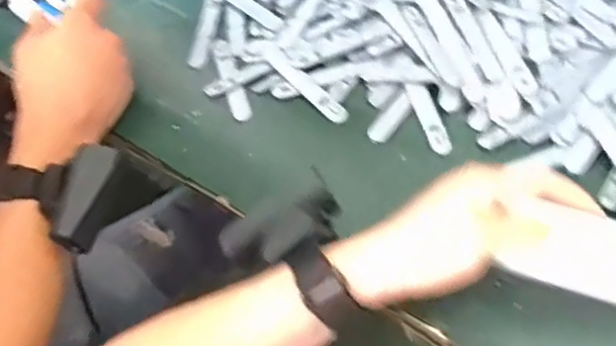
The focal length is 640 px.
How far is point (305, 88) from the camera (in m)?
0.53
